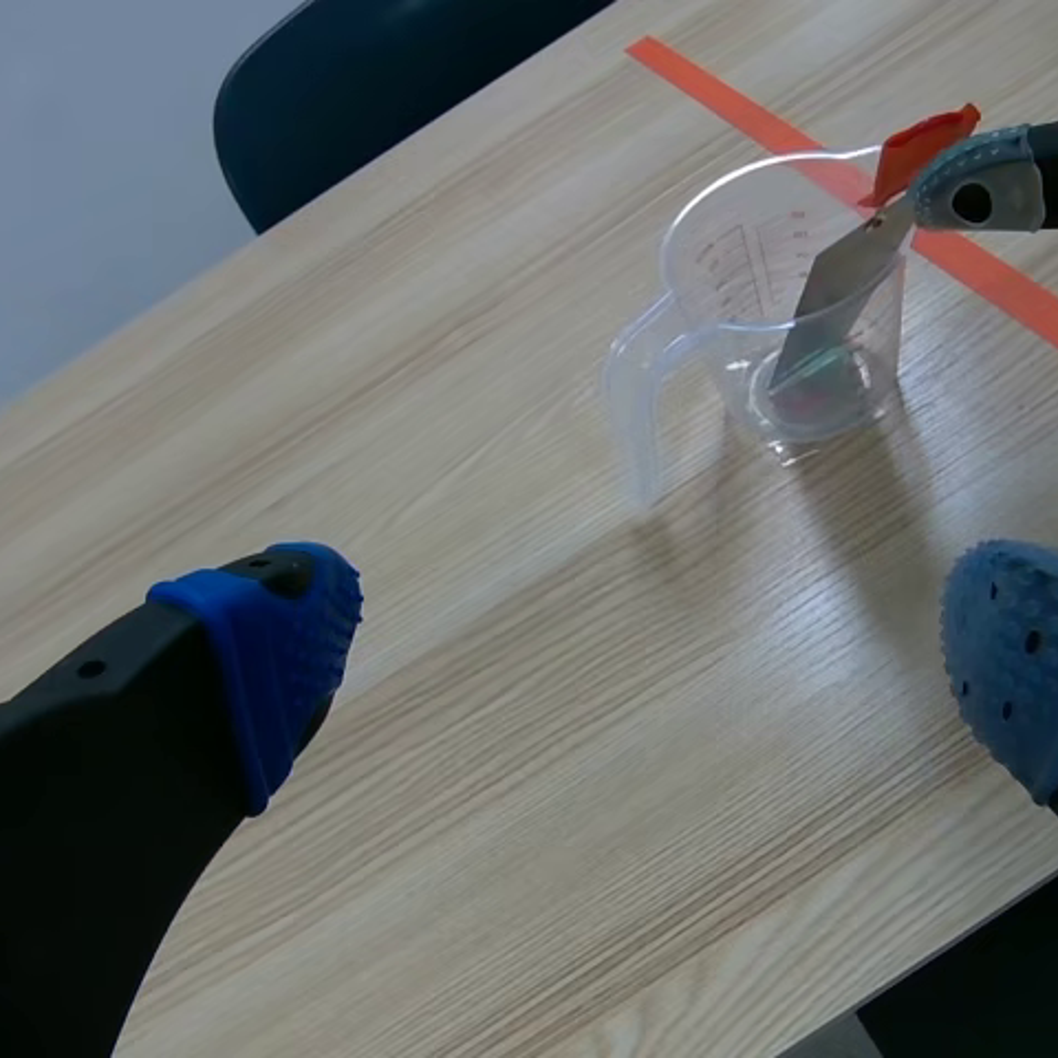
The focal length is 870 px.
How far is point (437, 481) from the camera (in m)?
0.434
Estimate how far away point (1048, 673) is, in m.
0.097
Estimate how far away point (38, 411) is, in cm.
59.5
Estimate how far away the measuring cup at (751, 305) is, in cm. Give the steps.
True size ≈ 11.7 cm
Endpoints: (715, 181), (795, 456)
Size in the image = √((795 - 715)² + (456 - 181)²) = 286 px
Depth = focal length · true size / size in the image = 870 · 11.7 / 286 = 35.6 cm
